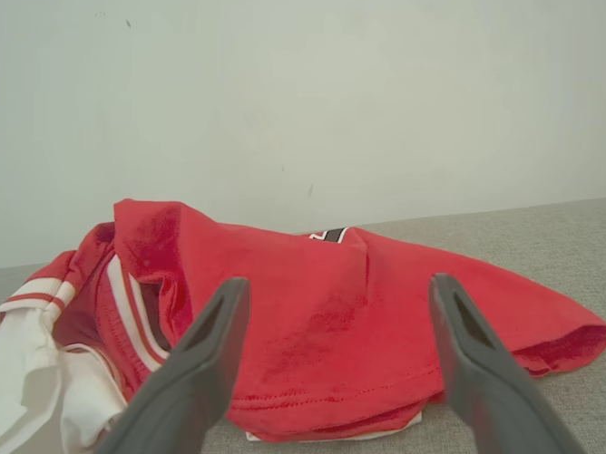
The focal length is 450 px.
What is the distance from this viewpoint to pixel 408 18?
0.555 metres

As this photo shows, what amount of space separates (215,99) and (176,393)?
1.966 feet

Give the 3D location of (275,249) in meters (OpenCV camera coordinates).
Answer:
(-0.015, 0.014, 0.267)

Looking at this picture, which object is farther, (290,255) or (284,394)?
(290,255)

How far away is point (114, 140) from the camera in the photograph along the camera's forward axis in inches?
26.88

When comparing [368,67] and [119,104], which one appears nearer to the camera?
[368,67]

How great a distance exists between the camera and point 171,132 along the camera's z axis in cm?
66.3

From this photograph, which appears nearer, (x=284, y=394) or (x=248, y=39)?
(x=284, y=394)

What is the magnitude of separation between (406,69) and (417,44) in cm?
3.0

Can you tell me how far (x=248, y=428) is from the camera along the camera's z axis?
0.211m

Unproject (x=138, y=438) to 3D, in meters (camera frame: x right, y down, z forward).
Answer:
(-0.025, 0.033, 0.068)

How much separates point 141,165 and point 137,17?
0.191m

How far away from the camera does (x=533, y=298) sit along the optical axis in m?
0.233

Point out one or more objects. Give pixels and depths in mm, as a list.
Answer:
- garment (319,324): 237 mm

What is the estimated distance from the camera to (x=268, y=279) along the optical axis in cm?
25.1

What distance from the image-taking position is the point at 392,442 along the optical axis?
0.209m

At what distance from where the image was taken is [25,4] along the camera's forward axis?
637mm

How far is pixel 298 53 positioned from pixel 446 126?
0.696 ft
